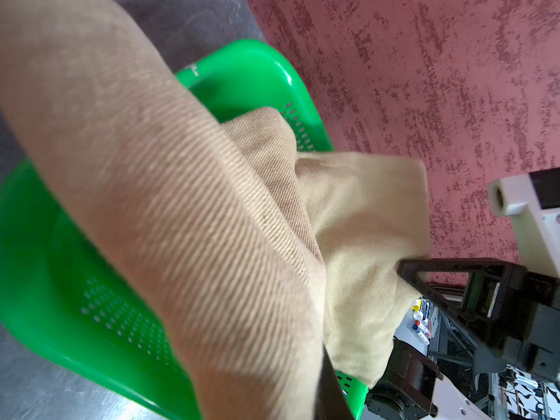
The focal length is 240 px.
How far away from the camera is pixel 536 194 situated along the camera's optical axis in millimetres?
179

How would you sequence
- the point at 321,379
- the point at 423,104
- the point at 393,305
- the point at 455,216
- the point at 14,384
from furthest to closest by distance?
1. the point at 455,216
2. the point at 423,104
3. the point at 393,305
4. the point at 14,384
5. the point at 321,379

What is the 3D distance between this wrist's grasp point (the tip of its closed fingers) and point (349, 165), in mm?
193

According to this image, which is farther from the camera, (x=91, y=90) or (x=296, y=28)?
(x=296, y=28)

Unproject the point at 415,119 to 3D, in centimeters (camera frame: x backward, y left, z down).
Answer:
(-38.5, -23.1, -14.4)

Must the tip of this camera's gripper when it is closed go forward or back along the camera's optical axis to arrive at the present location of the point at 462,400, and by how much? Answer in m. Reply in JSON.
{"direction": "back", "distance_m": 0.037}

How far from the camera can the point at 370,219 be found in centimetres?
24.2

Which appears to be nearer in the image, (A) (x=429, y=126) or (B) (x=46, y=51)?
(B) (x=46, y=51)

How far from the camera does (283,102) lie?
0.24 m

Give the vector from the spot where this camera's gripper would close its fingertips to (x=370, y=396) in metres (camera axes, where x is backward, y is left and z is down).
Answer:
(-0.210, -0.115, 0.181)

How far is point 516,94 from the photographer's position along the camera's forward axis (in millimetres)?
299

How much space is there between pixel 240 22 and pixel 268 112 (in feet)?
0.74

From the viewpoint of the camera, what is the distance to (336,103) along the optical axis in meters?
0.44

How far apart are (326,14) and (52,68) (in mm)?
393

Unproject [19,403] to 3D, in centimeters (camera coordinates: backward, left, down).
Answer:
(-16.9, 17.5, 12.2)

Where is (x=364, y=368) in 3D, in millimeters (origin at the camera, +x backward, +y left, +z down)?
(-246, -91, 158)

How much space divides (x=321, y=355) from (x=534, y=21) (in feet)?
1.35

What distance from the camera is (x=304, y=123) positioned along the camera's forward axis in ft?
0.86

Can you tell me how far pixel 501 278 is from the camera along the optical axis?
0.18 m

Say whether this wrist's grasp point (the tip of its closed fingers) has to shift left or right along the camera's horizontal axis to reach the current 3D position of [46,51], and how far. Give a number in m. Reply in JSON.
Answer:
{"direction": "left", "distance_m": 0.076}

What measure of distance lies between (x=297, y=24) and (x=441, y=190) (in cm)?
38.6

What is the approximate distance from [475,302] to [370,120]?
32.7 cm

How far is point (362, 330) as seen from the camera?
24.1cm

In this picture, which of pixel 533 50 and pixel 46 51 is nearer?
pixel 46 51

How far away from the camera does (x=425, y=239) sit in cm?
22.9

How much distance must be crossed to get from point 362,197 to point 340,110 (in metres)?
0.26

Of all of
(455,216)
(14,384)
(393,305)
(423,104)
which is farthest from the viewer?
(455,216)
